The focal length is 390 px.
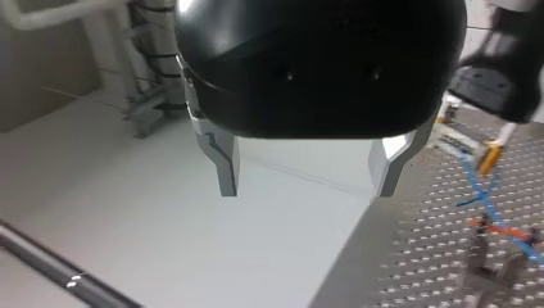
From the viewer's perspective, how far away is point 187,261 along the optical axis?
4.388 ft

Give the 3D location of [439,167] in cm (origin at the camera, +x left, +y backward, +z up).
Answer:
(-23.8, -57.2, -0.2)

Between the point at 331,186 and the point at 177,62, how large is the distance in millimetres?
1039

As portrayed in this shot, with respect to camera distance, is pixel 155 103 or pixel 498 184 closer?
pixel 498 184

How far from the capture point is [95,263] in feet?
4.43

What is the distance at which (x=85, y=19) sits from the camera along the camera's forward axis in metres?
2.28

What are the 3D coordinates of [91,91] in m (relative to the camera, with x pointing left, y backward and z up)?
(1.177, -2.496, 0.474)

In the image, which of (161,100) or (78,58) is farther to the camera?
(78,58)

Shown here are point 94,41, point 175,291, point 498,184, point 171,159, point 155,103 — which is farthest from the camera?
point 94,41

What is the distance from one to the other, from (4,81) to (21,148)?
376 mm

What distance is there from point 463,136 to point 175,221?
4.225ft

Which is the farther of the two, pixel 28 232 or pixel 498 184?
pixel 28 232

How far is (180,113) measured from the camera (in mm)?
2213

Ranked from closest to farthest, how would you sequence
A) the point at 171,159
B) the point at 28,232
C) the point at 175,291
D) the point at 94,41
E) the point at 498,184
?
1. the point at 498,184
2. the point at 175,291
3. the point at 28,232
4. the point at 171,159
5. the point at 94,41

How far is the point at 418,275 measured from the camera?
1.365 feet

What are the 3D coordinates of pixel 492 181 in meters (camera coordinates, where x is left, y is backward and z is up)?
(-0.295, -0.536, -0.021)

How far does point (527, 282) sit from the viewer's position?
40.5 centimetres

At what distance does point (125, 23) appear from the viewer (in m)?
1.86

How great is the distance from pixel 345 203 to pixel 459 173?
38.74 inches

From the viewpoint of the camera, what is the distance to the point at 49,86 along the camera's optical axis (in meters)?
2.26

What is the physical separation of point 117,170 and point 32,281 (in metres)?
0.62

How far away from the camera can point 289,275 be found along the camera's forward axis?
1269 mm

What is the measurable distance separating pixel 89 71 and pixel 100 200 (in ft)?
3.88
